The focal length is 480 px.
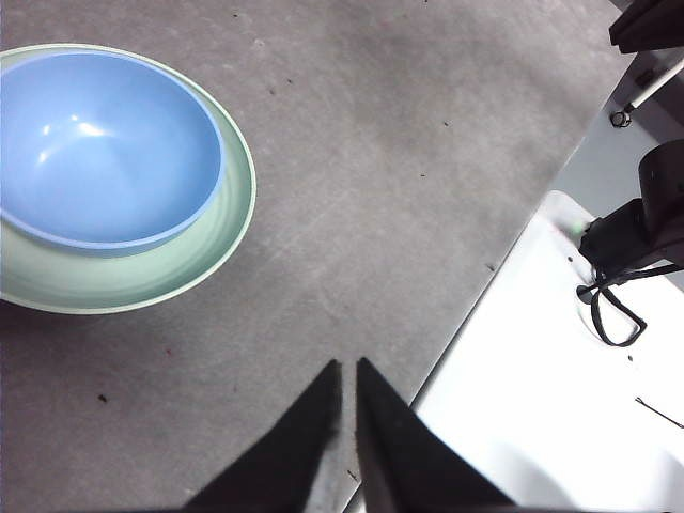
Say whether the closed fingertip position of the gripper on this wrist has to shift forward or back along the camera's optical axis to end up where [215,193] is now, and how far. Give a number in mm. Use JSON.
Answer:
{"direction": "forward", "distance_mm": 170}

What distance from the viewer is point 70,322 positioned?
11.37 inches

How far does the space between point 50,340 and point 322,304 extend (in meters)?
0.171

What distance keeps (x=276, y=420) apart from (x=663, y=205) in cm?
35.1

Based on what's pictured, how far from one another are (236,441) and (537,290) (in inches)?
11.73

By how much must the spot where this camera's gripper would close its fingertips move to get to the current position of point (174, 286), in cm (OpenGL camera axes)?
(-10.0, 1.3, -15.2)

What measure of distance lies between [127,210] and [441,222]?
261mm

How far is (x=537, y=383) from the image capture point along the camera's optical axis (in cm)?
40.5

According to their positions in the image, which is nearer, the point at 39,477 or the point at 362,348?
the point at 39,477

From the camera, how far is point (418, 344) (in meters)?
0.377

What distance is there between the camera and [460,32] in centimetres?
58.6

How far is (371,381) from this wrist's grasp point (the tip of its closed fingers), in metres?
0.016

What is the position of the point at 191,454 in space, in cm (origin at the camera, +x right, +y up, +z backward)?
(-9.2, -11.5, -28.4)

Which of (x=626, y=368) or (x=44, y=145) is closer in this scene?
(x=44, y=145)

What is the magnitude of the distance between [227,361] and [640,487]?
1.159 ft

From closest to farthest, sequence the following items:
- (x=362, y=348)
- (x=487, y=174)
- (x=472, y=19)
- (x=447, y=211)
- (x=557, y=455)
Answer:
(x=362, y=348), (x=557, y=455), (x=447, y=211), (x=487, y=174), (x=472, y=19)

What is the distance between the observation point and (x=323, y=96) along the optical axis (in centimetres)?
44.8

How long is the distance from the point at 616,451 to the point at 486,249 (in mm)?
199

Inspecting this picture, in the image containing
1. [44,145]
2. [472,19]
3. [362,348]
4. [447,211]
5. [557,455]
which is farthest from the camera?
[472,19]

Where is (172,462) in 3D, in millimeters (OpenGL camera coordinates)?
(-101, -117, -279)

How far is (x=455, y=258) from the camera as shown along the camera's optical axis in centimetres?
43.0

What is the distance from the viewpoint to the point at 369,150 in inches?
17.48

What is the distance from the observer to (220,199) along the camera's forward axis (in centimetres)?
31.3

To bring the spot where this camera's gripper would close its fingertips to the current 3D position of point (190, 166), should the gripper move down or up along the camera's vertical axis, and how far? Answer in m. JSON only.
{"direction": "up", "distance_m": 0.088}

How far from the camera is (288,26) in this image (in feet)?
1.541

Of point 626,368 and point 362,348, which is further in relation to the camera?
point 626,368

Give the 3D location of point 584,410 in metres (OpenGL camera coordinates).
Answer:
(0.197, -0.130, -0.412)
